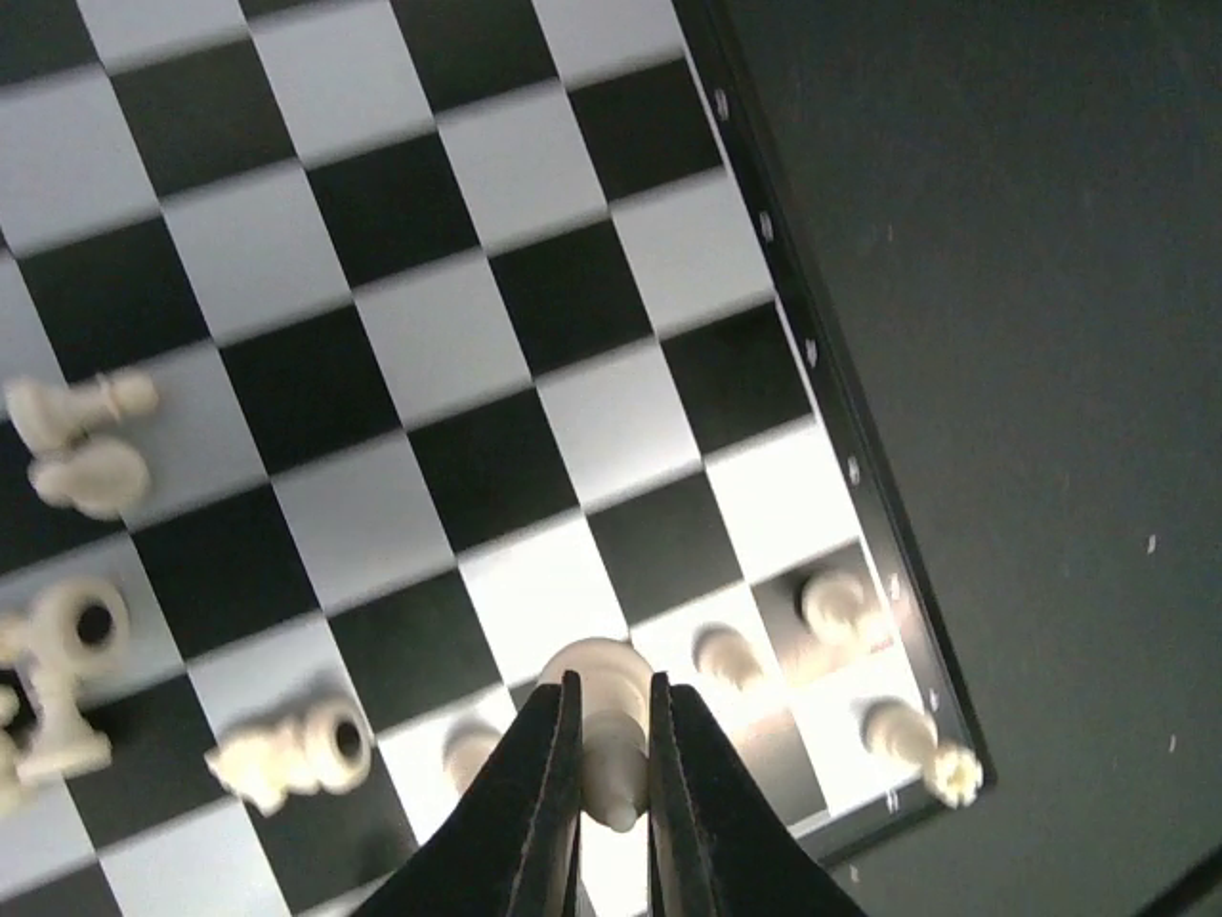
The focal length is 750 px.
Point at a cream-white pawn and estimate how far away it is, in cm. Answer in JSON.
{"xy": [902, 734], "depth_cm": 18.0}
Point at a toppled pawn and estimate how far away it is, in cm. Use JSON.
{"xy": [316, 753], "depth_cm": 15.4}
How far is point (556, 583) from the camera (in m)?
0.177
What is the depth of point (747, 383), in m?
0.184
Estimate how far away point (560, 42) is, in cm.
17.6
